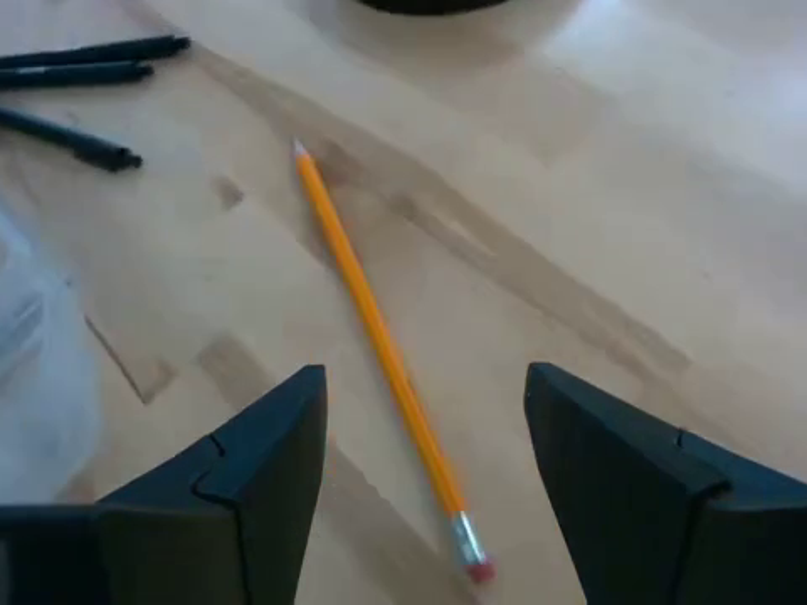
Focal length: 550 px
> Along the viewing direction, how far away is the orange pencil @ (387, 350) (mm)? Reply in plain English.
The camera is 195 mm from the orange pencil @ (387, 350).
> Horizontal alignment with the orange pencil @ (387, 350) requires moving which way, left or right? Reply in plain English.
Left!
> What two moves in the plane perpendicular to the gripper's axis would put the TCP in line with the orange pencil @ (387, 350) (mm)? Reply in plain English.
To line the gripper up with the orange pencil @ (387, 350) in its own frame, it should move 11 mm left and 29 mm down.
